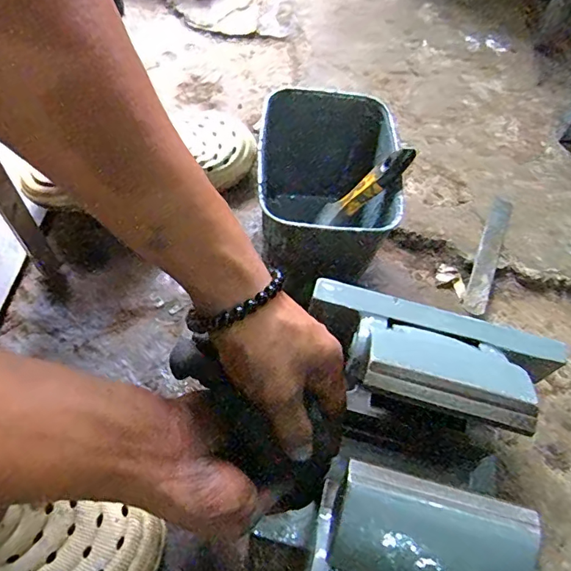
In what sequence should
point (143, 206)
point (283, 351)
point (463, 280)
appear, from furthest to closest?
point (463, 280) > point (283, 351) > point (143, 206)

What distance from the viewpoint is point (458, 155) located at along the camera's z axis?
631 millimetres

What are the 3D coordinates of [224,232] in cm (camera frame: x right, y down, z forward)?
(-3.1, -2.7, 24.6)

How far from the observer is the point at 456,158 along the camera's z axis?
62.5cm

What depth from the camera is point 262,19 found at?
2.672 feet

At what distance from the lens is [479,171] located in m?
0.616

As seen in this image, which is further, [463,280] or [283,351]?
[463,280]

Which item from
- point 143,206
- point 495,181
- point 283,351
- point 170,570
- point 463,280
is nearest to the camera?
point 143,206

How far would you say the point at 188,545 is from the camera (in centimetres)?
38.8

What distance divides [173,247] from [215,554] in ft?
0.930

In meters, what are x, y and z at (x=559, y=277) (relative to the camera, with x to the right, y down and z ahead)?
(0.313, -0.009, 0.541)

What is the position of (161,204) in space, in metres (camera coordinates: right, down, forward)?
(-0.060, -0.039, 0.227)

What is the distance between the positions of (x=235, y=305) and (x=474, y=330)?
19.9 cm

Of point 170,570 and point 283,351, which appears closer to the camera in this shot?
point 283,351

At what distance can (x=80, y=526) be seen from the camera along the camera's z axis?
345mm

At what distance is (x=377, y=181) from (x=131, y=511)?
1.078 feet

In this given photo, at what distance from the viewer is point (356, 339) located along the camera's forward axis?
35.5cm

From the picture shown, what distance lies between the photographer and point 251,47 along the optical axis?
0.769 meters

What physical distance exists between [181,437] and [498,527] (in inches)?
6.93

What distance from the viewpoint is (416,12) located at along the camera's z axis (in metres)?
0.833

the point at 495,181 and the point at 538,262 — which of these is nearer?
the point at 538,262

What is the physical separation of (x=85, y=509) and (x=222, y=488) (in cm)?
14.9

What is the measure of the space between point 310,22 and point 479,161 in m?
0.390
